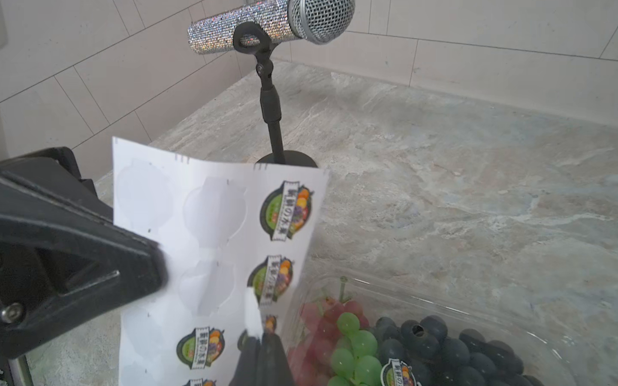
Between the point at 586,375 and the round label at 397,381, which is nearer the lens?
round label at 397,381

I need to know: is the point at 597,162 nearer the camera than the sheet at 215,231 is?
Nope.

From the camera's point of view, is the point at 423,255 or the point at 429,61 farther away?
point at 429,61

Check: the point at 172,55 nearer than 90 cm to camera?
Yep.

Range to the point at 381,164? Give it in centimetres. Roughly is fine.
47

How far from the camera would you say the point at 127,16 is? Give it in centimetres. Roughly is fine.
49

